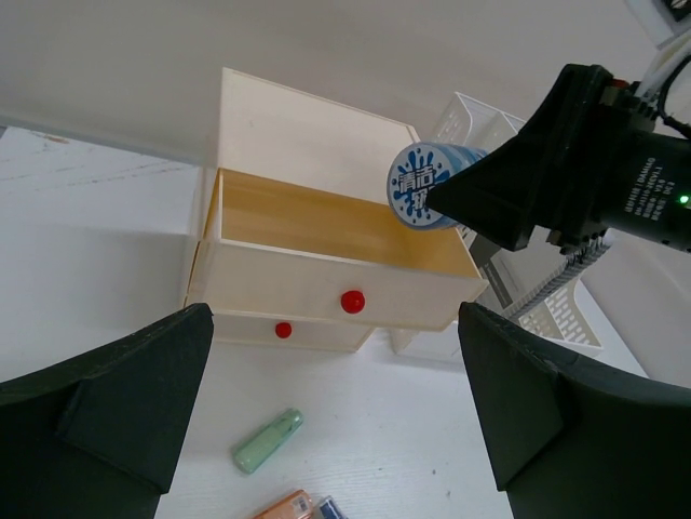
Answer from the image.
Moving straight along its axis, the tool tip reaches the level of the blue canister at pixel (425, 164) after 16.2 cm.
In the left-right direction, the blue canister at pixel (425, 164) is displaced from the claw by 6.1 cm to the right.
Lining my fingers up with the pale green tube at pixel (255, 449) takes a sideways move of 8.6 cm to the left.
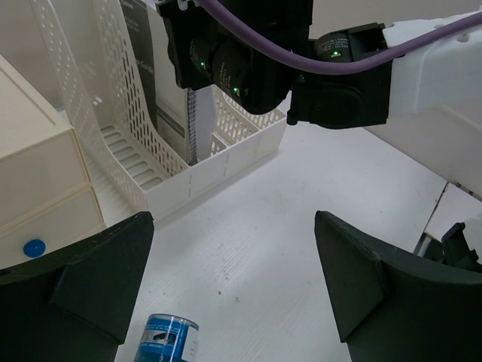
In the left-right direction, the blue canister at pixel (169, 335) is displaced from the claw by 7.6 cm to the left.
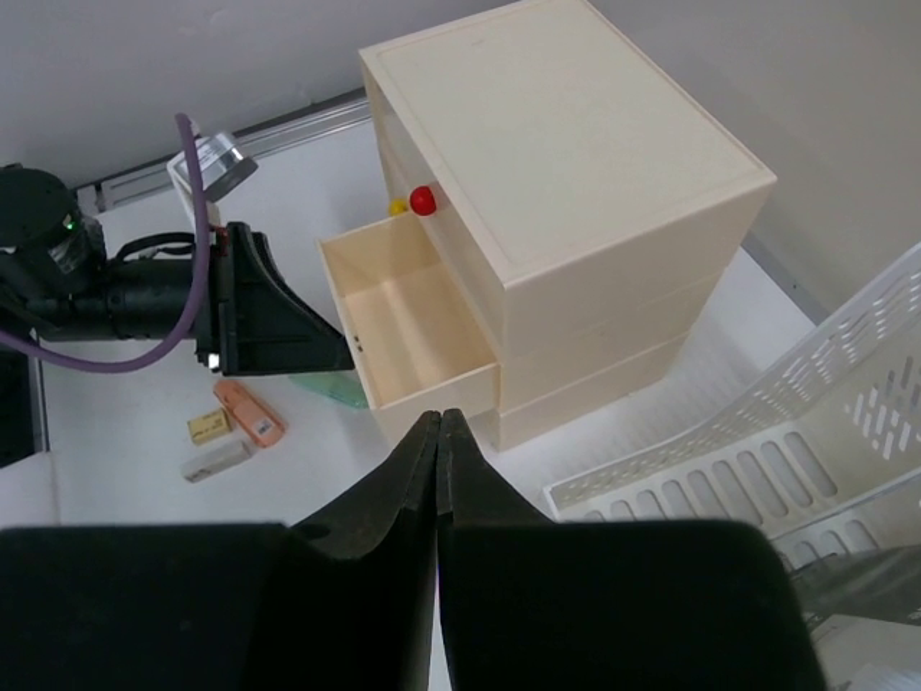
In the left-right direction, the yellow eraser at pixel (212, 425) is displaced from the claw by 21.7 cm to the left.
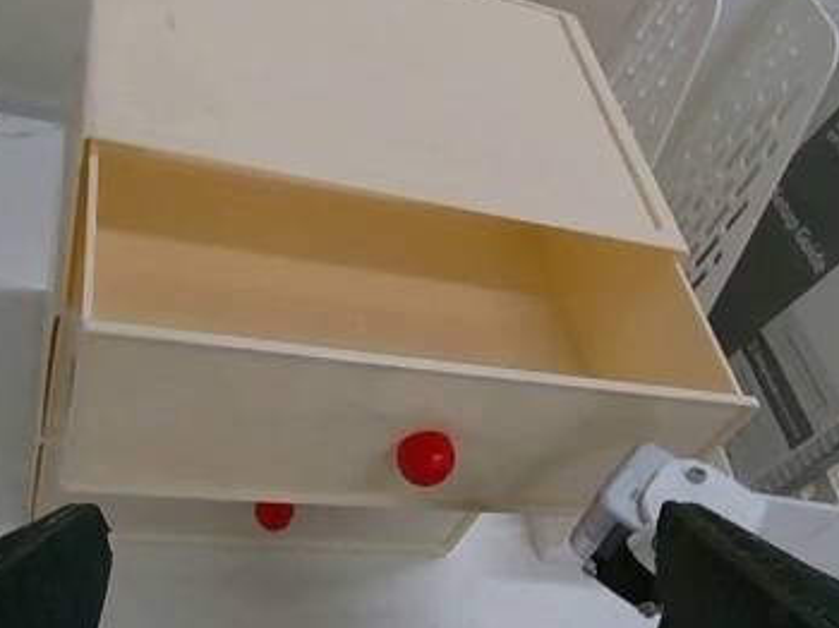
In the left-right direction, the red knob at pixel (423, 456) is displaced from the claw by 1.0 cm to the right.
